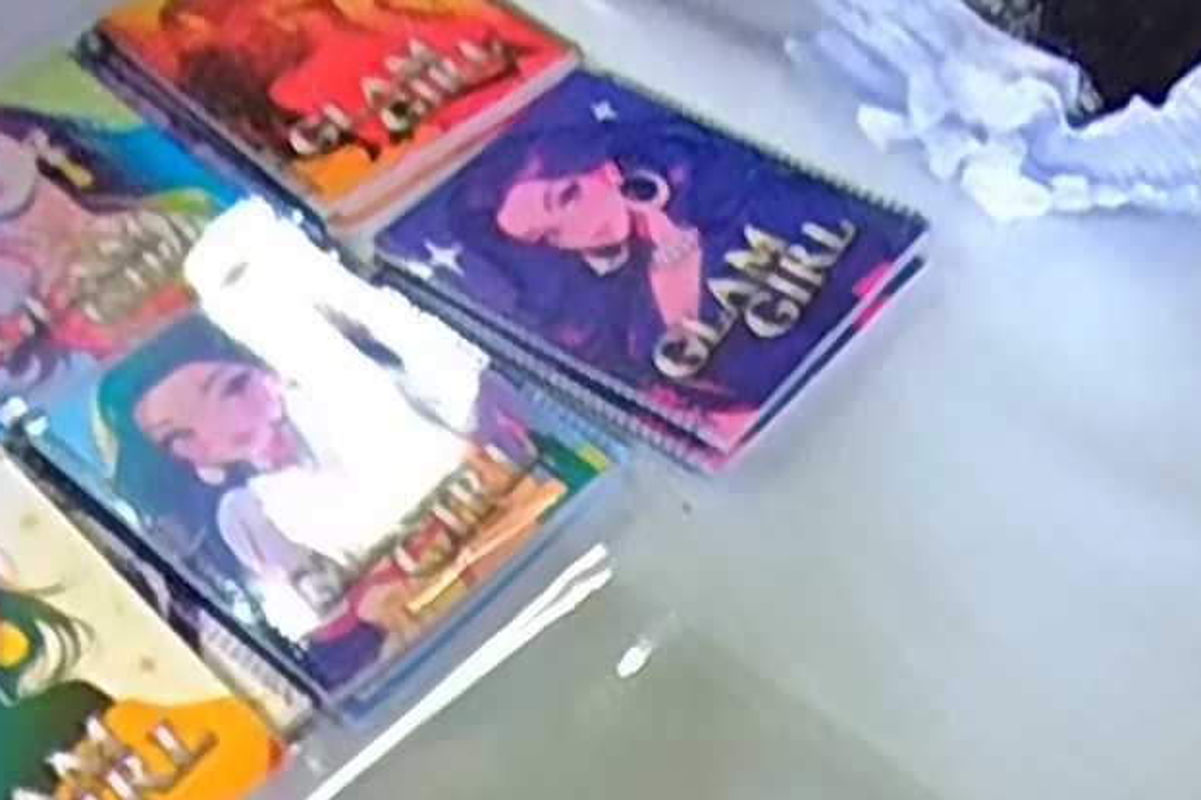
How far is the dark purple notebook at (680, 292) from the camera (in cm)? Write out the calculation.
Edge pixels: (375, 267), (922, 222)
Actual size ≈ 24.0 cm
Apparent size = √((922 - 375)² + (267 - 222)²) = 549 px
Focal length ≈ 1540 px
Depth = focal length · actual size / apparent size = 1540 · 24.0 / 549 = 67.3 cm
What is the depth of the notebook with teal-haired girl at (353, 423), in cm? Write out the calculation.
Edge pixels: (186, 248), (535, 548)
Actual size ≈ 18.7 cm
Apparent size = √((535 - 186)² + (548 - 248)²) = 460 px
Depth = focal length · actual size / apparent size = 1540 · 18.7 / 460 = 62.6 cm
